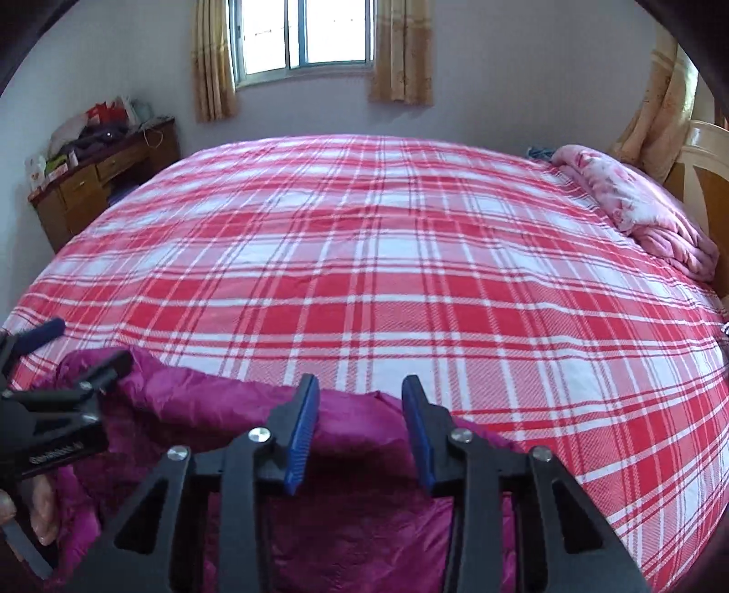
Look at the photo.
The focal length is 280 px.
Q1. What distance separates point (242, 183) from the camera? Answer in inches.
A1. 20 in

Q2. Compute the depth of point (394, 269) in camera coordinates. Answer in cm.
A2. 28 cm

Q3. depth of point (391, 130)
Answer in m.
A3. 1.48 m

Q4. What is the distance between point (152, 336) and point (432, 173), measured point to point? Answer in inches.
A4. 22 in

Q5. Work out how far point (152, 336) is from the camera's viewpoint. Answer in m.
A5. 0.22 m

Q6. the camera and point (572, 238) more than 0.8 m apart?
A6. no

